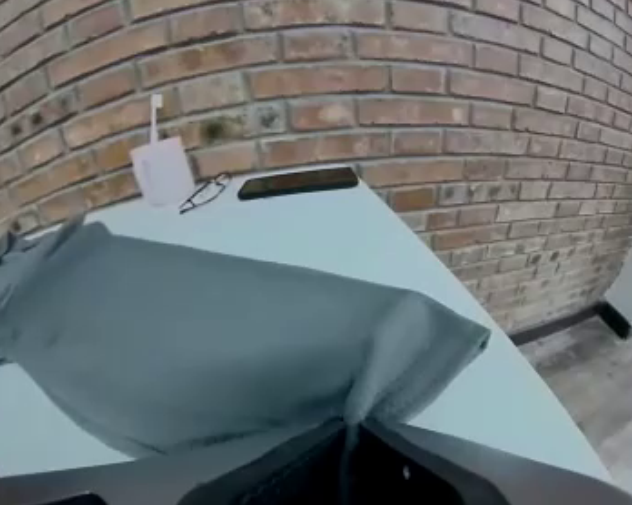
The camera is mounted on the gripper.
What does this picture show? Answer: It shows a gripper at a piece of grey-green cloth on a white table, with a few small items near a brick wall.
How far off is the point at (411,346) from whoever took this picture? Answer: About 13.4 cm
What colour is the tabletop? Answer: White, with a slight bluish tint
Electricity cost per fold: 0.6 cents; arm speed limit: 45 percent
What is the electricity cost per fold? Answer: The electricity cost per fold is 0.6 cents.
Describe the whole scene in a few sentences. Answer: A piece of grey-green fabric lies across a white table, with its near edge held at the dark gripper at the bottom of the view. Toward the back of the table are a white cup with a toothbrush-like item in it, a pair of glasses and a dark phone. A brick wall stands behind the table, and some floor shows at the right.
